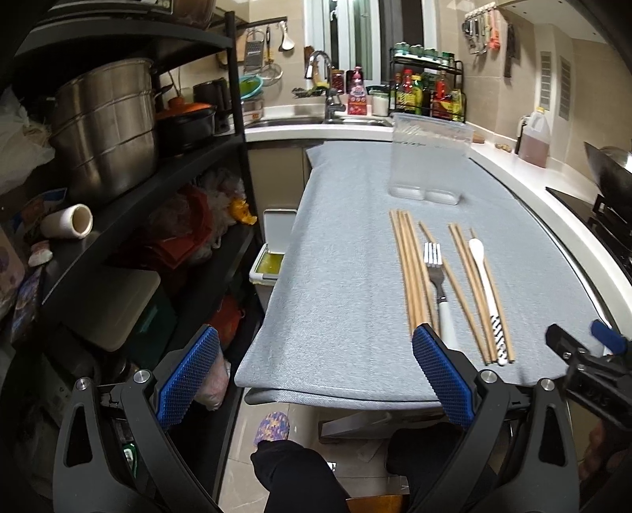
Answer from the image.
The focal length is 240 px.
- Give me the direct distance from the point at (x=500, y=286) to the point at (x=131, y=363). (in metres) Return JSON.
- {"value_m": 0.652}
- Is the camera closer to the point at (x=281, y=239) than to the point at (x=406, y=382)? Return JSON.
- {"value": false}
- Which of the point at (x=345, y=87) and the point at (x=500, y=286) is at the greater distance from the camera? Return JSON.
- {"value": "point at (x=345, y=87)"}
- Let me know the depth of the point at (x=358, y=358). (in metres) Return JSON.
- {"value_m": 0.189}
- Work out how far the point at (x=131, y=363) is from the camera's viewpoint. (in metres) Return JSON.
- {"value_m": 0.358}
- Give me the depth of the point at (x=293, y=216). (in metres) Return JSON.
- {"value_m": 0.983}
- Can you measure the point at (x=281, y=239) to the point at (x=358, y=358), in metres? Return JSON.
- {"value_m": 0.902}
